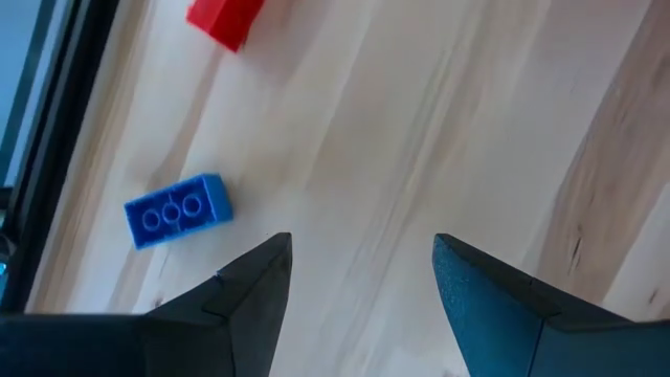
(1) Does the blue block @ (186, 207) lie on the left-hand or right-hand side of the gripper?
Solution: The blue block @ (186, 207) lies to the gripper's left.
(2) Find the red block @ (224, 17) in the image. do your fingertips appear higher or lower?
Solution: In the image, the fingertips appear lower than the red block @ (224, 17).
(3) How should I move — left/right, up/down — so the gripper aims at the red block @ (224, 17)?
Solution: To aim the arm at the red block @ (224, 17), jog it 7.7 centimeters to the left and 8.4 centimeters up.
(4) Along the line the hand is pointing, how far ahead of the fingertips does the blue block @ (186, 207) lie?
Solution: Along the gripper's pointing direction, the blue block @ (186, 207) lies ahead of the fingertips by 9.9 centimeters.
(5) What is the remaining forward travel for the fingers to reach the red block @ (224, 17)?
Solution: Moving straight along its axis, the tool tip reaches the level of the red block @ (224, 17) after 12.4 centimeters.
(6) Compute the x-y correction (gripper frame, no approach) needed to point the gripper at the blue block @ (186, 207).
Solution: The in-plane displacement from the gripper axis to the blue block @ (186, 207) amounts to 10.5 centimeters to the left and 2.6 centimeters down.
